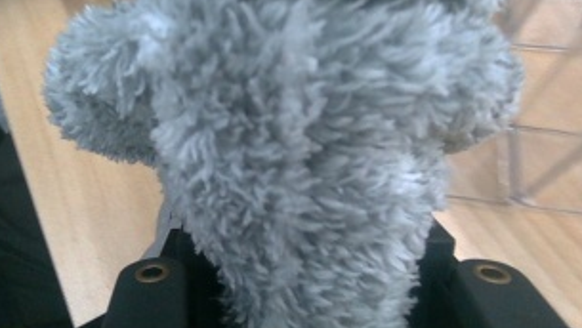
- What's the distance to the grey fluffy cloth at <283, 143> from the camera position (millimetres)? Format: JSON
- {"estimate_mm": 64}
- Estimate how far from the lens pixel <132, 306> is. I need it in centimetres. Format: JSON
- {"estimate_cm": 6.2}
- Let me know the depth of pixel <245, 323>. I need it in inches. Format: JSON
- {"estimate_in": 2.9}
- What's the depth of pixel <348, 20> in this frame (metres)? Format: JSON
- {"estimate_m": 0.062}
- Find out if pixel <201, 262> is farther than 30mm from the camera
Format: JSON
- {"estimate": true}
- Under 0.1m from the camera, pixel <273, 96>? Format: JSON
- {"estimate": true}
